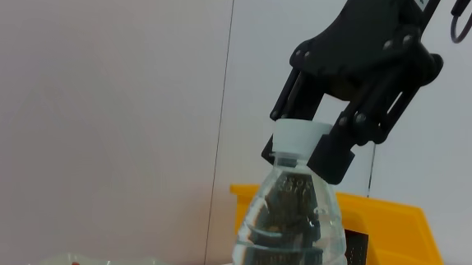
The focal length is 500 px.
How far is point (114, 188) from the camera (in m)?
0.568
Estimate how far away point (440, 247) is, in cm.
86.7
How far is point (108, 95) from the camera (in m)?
0.546
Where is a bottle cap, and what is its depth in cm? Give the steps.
Location: (296, 136)
Endpoints: (298, 155), (304, 120)
Apparent size = sqrt((304 - 298)^2 + (155 - 120)^2) = 36 px
True size ≈ 1.9 cm
Distance from the camera = focal length * true size / apparent size = 500 * 1.9 / 36 = 26.4 cm
